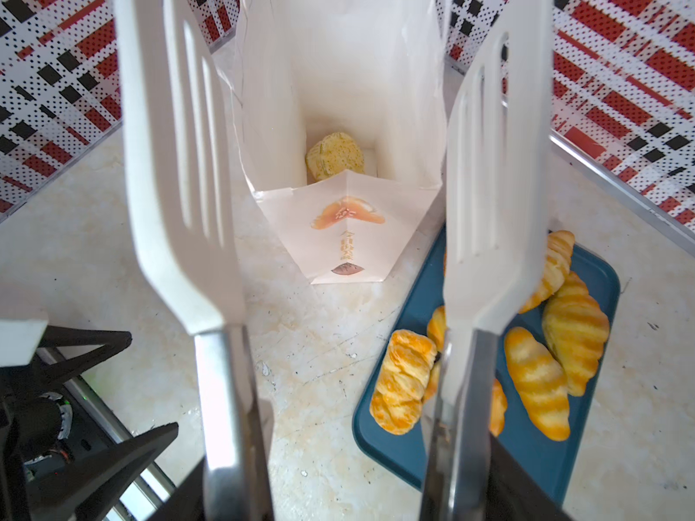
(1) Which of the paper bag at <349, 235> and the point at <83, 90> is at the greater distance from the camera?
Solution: It's the point at <83, 90>.
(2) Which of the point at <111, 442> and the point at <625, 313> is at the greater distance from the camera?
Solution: It's the point at <625, 313>.
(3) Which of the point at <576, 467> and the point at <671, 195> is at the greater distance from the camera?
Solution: It's the point at <671, 195>.
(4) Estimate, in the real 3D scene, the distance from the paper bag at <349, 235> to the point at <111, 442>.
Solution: It comes to 15.1 in.
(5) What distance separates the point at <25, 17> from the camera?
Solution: Close to 14.2 in.
